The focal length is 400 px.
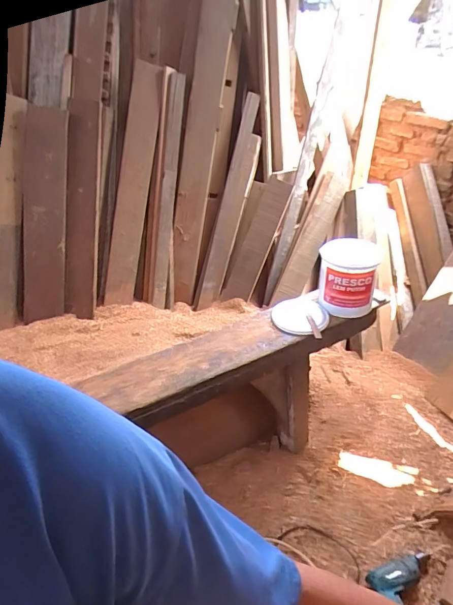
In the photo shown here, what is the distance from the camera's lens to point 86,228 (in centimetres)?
141.2

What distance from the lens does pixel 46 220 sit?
1.341 m

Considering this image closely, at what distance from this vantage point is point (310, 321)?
1226 mm

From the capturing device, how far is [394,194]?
6.059ft

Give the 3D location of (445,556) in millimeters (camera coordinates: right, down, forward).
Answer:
(658, 763, 1213)

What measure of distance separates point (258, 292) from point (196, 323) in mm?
320

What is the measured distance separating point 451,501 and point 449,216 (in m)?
1.140

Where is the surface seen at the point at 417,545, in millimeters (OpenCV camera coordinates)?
(584, 744, 1235)

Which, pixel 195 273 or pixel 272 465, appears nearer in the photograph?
pixel 272 465

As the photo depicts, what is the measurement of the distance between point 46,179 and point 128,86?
0.462 metres

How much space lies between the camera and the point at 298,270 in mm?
1760

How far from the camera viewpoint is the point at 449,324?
167.5 cm

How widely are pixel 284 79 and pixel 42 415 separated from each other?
6.859 feet

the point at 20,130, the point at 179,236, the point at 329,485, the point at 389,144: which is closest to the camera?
the point at 20,130

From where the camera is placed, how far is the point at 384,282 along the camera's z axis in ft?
6.228

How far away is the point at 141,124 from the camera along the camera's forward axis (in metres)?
1.459

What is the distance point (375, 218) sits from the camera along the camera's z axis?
5.805ft

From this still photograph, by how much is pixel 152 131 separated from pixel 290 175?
0.552 metres

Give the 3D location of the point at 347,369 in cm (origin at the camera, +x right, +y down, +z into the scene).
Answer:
(51.6, 28.4, 171.7)

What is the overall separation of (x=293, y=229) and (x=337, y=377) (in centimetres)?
65.5

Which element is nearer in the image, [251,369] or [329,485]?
[251,369]

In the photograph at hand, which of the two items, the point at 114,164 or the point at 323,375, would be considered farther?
the point at 323,375

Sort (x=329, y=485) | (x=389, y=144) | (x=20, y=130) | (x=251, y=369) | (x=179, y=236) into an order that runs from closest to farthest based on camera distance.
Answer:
(x=251, y=369) → (x=20, y=130) → (x=329, y=485) → (x=179, y=236) → (x=389, y=144)
